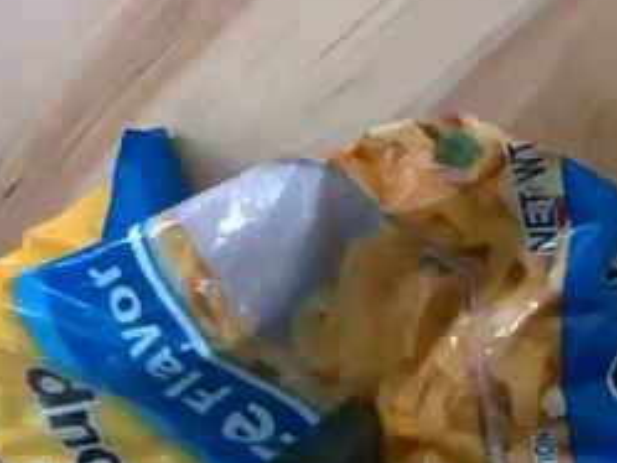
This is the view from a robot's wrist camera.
the spot at (x=21, y=441) depth value = 106 mm
measured depth of the spot at (x=48, y=157) = 148 mm
the spot at (x=142, y=186) minus the spot at (x=454, y=216) depth = 30 mm
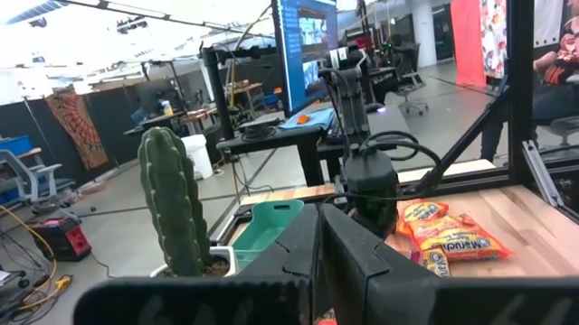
the spot at (x=40, y=32) depth value = 4585 mm
measured depth of the spot at (x=531, y=144) = 639 mm
the spot at (x=478, y=106) minus the spot at (x=525, y=138) depth = 3747 mm
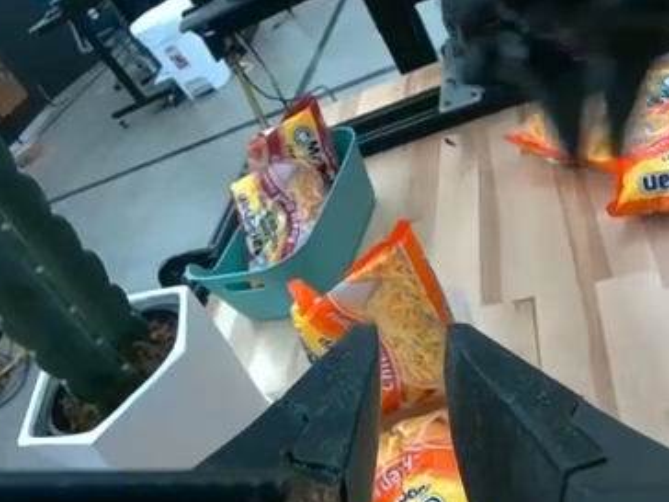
the spot at (x=425, y=381) depth value = 379 mm
measured depth of the spot at (x=135, y=79) = 4860 mm
the spot at (x=100, y=94) minus the spot at (x=125, y=138) depth = 1143 mm
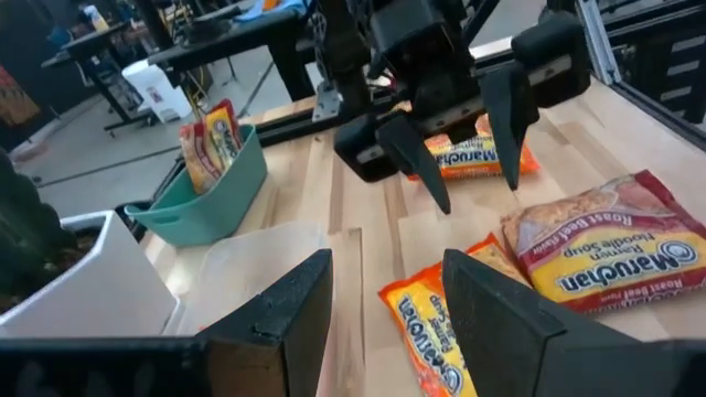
the spot at (x=105, y=268) depth value = 303 mm
measured depth of the spot at (x=556, y=130) = 452 mm
the spot at (x=94, y=130) minus the spot at (x=170, y=96) depth = 796 mm
